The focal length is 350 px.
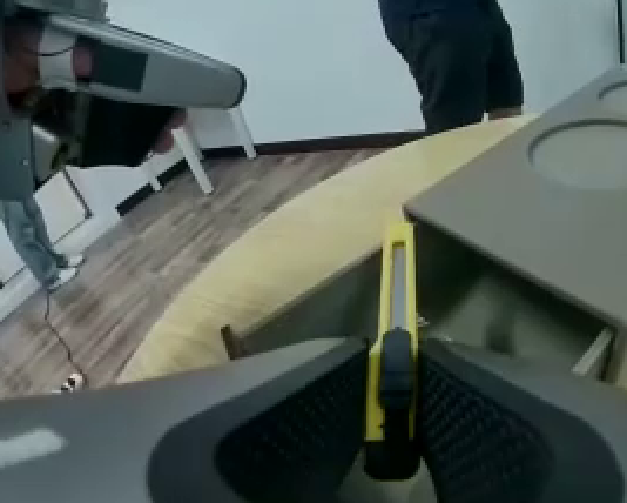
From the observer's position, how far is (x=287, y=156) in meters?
2.407

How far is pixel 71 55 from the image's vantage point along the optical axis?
0.450 feet

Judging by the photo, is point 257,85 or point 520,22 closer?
point 520,22

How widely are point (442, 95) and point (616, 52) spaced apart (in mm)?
959

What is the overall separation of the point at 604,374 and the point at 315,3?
1.962m

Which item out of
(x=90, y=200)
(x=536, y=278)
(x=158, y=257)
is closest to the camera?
(x=536, y=278)

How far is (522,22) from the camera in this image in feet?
3.542

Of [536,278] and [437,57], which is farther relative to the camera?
[437,57]

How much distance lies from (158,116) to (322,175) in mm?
1868

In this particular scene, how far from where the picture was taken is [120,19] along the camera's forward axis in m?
2.397

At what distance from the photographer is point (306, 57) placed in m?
1.828

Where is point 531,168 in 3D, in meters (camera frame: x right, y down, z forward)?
(0.102, -0.036, 0.142)

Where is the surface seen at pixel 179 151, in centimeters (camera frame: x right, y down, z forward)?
(-113.8, -78.8, 288.1)

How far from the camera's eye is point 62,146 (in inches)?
7.40

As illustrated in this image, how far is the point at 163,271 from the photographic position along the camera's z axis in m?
1.793

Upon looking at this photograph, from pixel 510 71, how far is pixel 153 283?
5.755 ft

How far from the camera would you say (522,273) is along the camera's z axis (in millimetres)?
106

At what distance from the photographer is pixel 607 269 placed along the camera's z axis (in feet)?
0.292

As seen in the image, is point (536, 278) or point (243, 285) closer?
point (536, 278)

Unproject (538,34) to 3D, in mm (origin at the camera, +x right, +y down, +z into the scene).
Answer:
(908, -870, 1073)

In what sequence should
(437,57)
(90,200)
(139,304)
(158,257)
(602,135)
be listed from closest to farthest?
1. (602,135)
2. (437,57)
3. (139,304)
4. (158,257)
5. (90,200)

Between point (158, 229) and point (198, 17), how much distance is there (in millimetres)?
1408

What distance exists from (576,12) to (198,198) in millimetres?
2357
